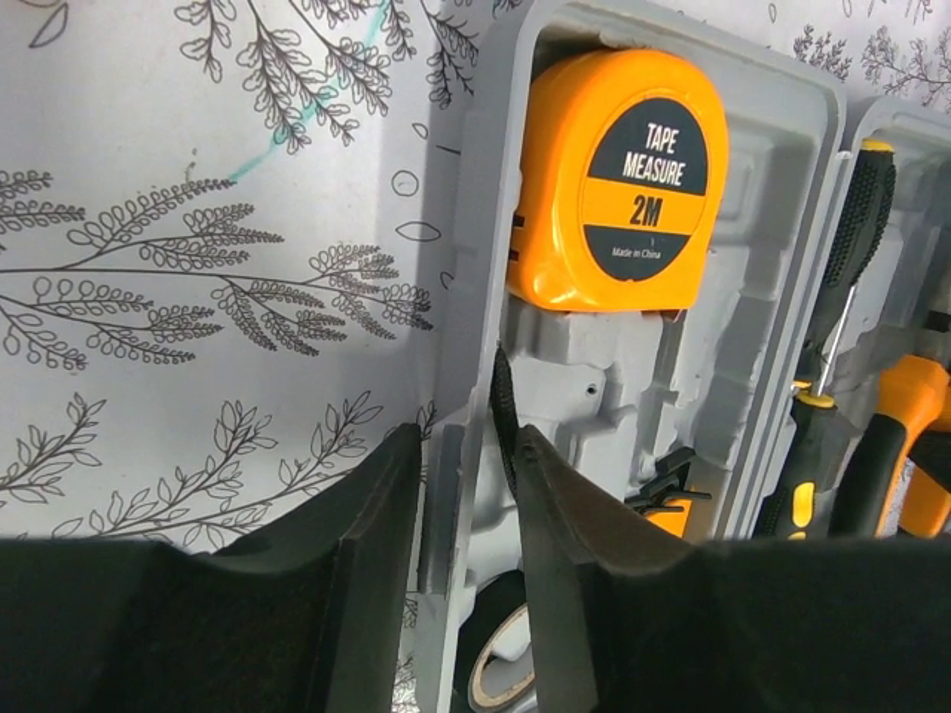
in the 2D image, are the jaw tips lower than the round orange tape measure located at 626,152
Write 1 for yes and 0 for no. 1.
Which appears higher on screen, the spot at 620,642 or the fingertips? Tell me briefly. In the photo, the fingertips appear higher than the spot at 620,642.
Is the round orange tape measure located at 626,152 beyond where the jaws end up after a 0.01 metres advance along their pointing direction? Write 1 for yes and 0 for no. 1
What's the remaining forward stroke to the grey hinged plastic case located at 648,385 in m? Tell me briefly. Roughly 0.023 metres.
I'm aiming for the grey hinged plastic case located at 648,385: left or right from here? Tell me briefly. right
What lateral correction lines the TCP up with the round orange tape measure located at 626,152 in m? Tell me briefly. It's 0.035 metres to the right.
